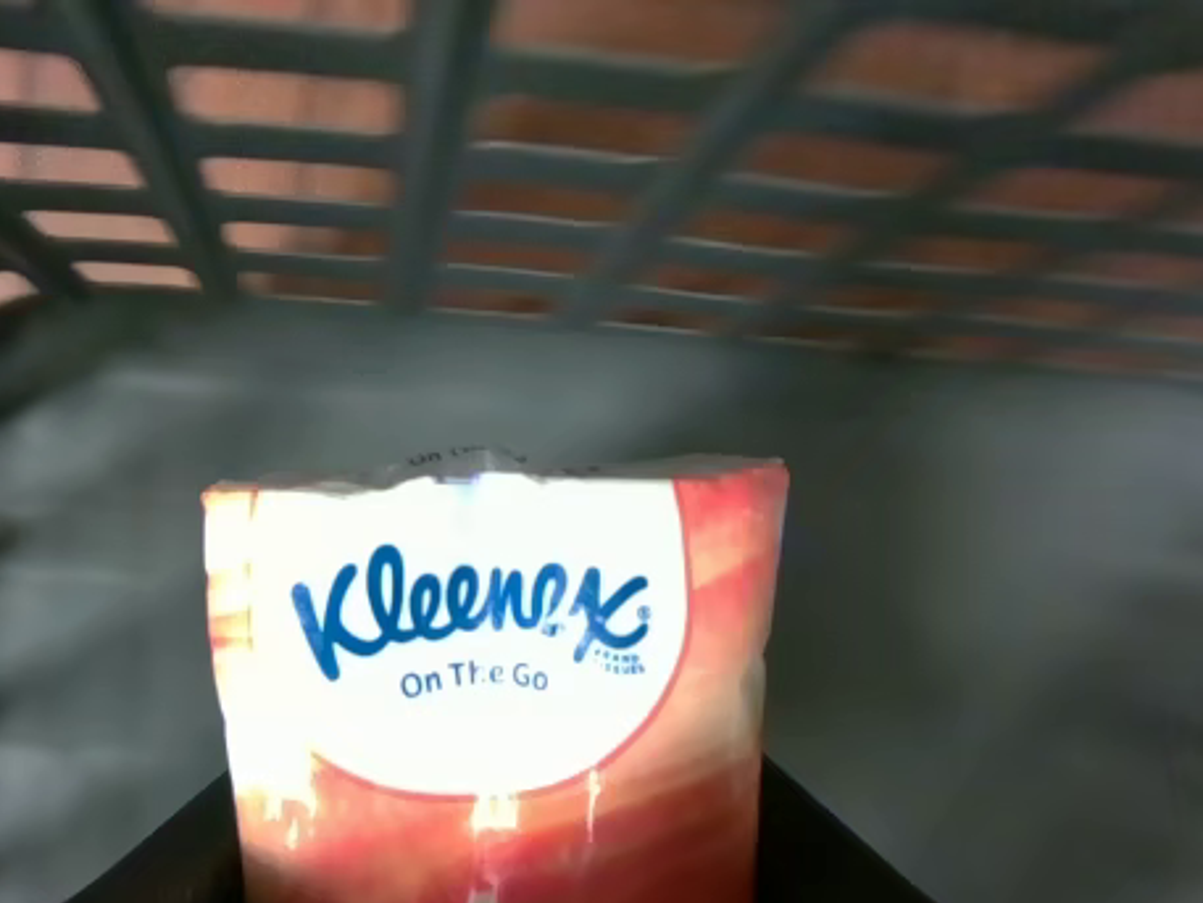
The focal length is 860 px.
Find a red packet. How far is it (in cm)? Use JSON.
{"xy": [493, 627], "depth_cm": 7.0}
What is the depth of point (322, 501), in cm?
7.0
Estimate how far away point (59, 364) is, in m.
0.182
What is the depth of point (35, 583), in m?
0.183
